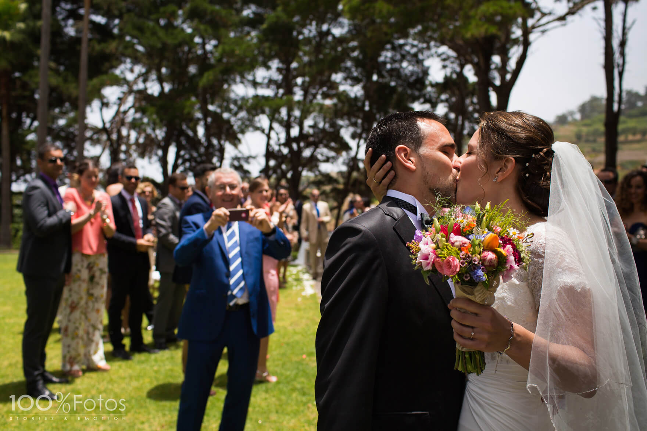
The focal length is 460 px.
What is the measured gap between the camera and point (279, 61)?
87.0ft

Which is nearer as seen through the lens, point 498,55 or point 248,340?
point 248,340

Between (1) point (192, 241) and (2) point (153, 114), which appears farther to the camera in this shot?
(2) point (153, 114)

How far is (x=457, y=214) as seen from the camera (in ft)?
6.09

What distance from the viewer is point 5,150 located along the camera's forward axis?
79.5 feet

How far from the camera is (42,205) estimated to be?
505cm

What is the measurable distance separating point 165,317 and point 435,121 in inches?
236

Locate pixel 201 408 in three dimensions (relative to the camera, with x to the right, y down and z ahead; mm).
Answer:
(-955, 1509, 3576)

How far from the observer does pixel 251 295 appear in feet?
12.7

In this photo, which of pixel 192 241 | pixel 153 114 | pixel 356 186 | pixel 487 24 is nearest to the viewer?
pixel 192 241

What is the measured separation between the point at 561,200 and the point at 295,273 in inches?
556

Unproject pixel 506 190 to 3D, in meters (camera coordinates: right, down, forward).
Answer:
(0.85, -0.12, 2.13)

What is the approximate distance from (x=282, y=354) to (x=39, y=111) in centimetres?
1589

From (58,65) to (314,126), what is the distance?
1624cm

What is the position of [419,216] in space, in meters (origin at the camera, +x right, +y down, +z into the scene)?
(0.48, 0.01, 2.25)

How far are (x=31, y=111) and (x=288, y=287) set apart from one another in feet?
85.6

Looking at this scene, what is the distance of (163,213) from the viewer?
712 centimetres

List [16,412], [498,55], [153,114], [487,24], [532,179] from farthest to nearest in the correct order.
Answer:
[153,114], [498,55], [487,24], [16,412], [532,179]

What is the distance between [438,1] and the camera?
12180 millimetres

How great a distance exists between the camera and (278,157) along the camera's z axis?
28.5 m

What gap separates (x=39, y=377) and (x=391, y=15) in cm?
1235

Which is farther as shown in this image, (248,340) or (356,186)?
(356,186)

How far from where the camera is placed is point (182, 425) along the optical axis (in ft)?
11.5
